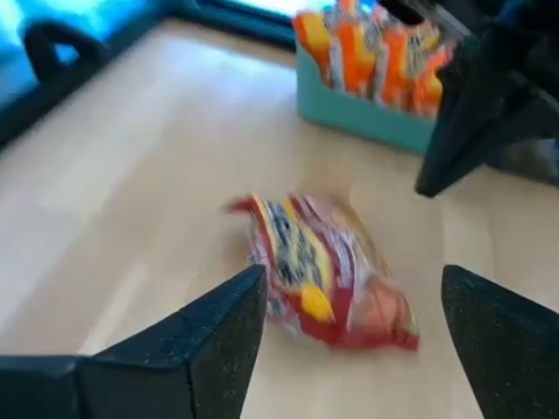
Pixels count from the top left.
Q: how much to nudge the hand left or right for the packet at pixel (320, 274)
A: left by 9 millimetres
Q: Forward distance along the gripper's axis, fingertips to the packet at pixel (320, 274)?
A: 110 millimetres
